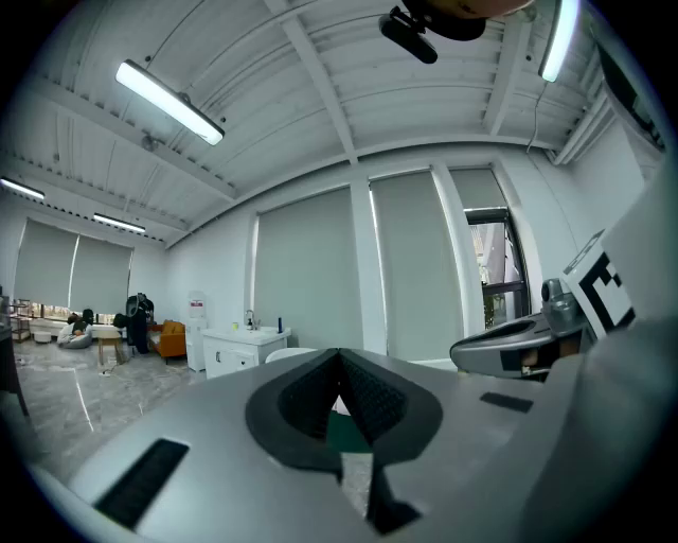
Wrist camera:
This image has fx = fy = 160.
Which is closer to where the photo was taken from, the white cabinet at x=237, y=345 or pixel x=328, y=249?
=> The white cabinet at x=237, y=345 is the nearer one.
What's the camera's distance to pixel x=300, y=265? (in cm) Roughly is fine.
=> I'd estimate 197 cm.
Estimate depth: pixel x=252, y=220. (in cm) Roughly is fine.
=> Roughly 229 cm.
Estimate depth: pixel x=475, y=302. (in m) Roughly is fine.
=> Its depth is about 1.15 m.
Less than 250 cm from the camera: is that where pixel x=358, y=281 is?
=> yep
